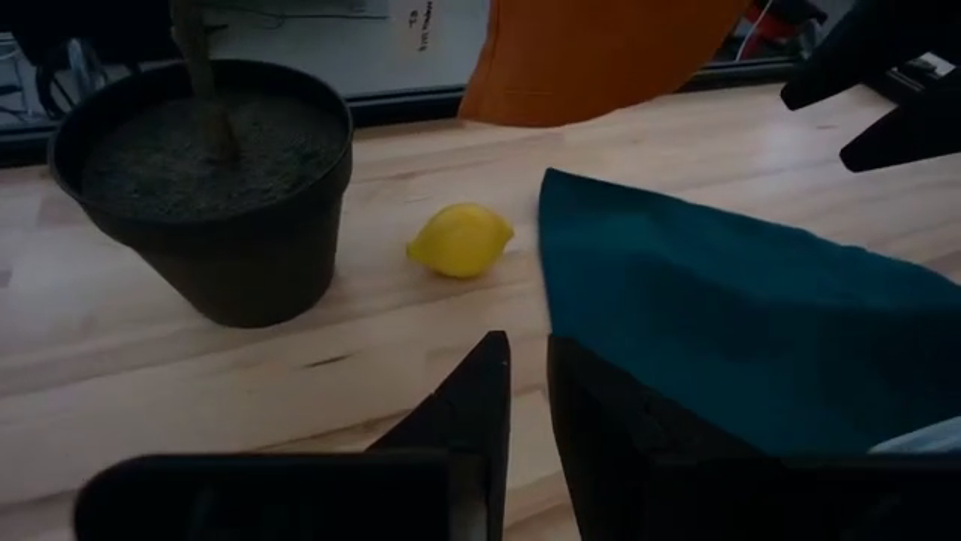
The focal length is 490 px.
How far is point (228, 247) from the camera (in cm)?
19.5
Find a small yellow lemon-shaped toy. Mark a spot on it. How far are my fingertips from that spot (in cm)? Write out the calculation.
Where the fingertips would meet: at (529, 360), depth ≈ 11.0 cm
Small yellow lemon-shaped toy: at (461, 239), depth ≈ 27.8 cm
Ahead = object depth - fingertip depth = 27.8 - 11.0 = 16.8 cm
Right of the fingertips ≈ -2.3 cm
Down from the fingertips ≈ -4.0 cm
Total distance = √(ahead² + right² + down²) = √(16.8² + (-2.3)² + (-4.0)²) = 17.4 cm
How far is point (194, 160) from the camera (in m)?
0.216
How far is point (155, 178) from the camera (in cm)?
20.7
